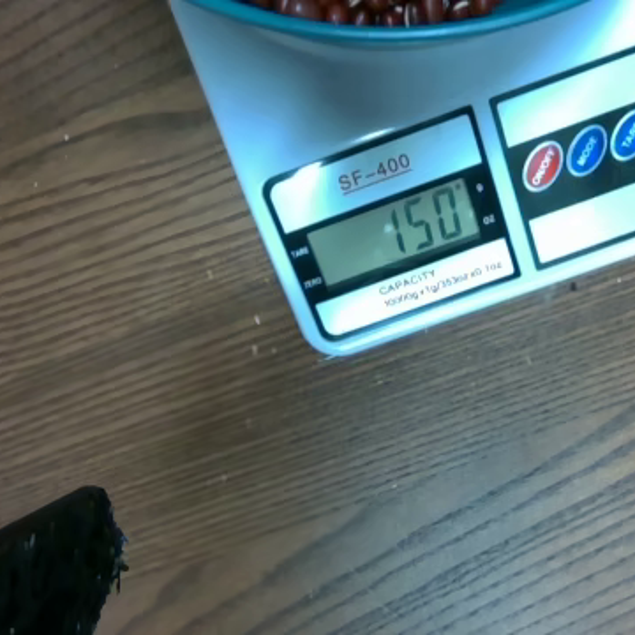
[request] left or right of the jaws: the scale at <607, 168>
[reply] right
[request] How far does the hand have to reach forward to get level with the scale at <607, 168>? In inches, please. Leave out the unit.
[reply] 4.4
